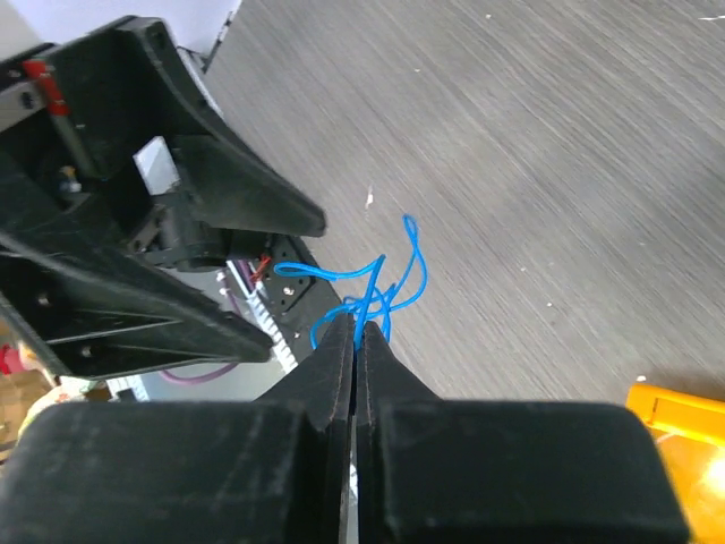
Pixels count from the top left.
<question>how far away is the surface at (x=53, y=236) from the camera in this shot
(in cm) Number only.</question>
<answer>13.8</answer>
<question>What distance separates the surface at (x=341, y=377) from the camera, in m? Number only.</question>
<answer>0.092</answer>
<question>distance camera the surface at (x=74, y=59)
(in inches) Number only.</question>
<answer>6.5</answer>
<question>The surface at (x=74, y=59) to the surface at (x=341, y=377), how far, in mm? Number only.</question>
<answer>165</answer>
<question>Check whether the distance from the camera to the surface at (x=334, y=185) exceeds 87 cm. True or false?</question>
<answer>false</answer>
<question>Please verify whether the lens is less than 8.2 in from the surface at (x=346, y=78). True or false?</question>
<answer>false</answer>
